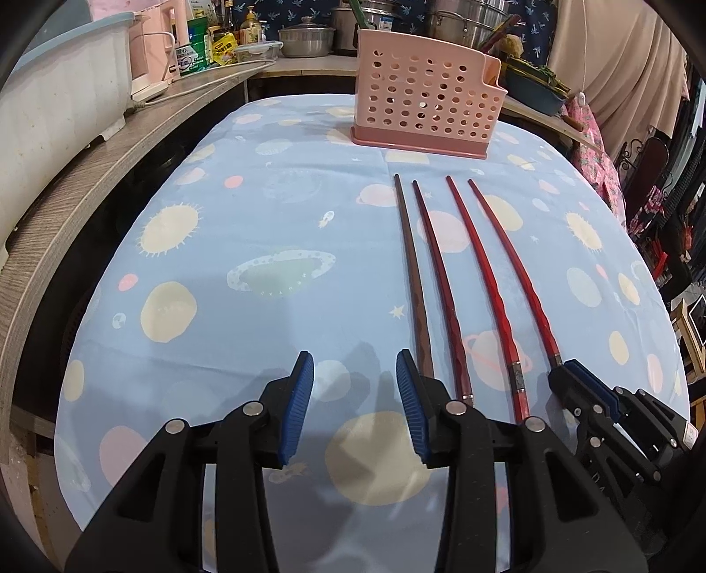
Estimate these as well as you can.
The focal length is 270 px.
camera-to-point at 384,475 distance: 11cm
nearer the camera, the brown chopstick at pixel 413,273 or the point at 450,431: the point at 450,431
closer to camera (the point at 396,189 vs the point at 319,347): the point at 319,347
the point at 226,205 camera distance: 22cm
more distant of the point at 207,407 / the point at 527,162: the point at 527,162
